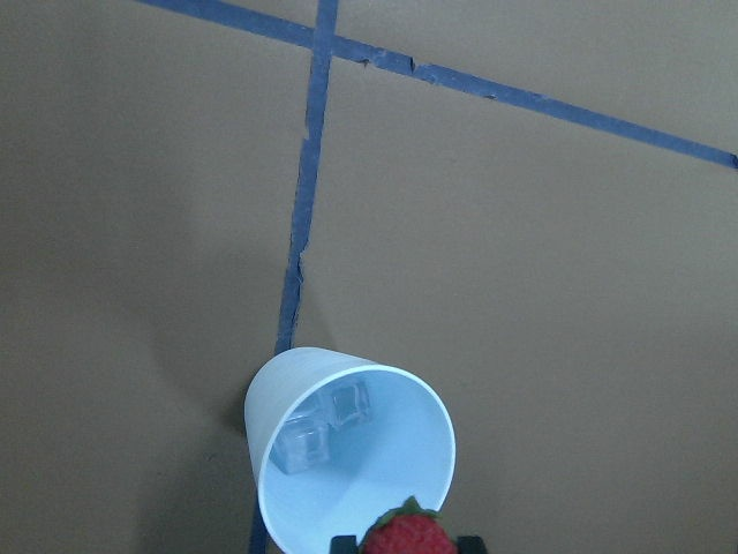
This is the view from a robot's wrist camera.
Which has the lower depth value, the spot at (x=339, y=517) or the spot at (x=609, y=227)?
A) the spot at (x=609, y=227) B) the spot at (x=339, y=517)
B
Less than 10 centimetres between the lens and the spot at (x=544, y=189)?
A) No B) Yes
A
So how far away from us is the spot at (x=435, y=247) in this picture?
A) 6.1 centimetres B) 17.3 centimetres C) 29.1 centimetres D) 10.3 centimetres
C
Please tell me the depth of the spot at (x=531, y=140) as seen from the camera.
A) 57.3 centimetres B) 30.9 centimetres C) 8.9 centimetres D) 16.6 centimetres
B
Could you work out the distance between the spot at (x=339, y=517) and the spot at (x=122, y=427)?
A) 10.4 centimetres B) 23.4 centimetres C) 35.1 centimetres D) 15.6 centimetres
A
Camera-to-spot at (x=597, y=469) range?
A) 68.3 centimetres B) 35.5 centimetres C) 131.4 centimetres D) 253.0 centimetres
B
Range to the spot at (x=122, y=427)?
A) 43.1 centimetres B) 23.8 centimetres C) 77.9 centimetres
B
